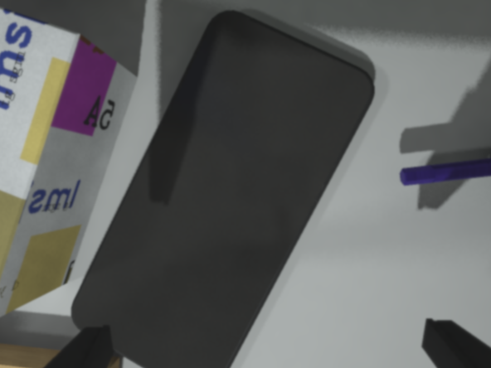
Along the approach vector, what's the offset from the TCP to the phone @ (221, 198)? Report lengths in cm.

4.4 centimeters from the fingertips.

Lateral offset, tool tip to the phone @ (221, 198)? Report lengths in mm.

About 14 millimeters to the left.

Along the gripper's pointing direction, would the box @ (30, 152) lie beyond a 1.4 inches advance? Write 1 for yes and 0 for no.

0

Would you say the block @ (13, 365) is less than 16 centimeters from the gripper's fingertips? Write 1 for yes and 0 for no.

1

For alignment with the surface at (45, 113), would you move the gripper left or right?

Left, judging by the image.

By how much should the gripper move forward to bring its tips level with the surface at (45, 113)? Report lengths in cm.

1.9 centimeters or so.

